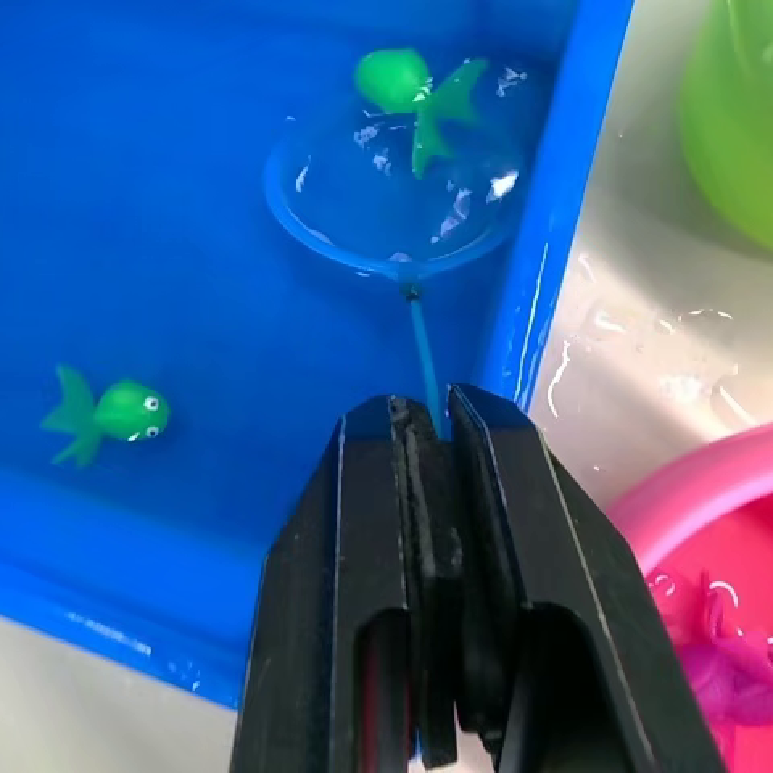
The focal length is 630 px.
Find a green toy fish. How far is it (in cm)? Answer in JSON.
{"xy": [393, 79], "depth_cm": 17.8}
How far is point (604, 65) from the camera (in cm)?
13.3
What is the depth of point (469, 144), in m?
0.18
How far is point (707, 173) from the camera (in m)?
0.19
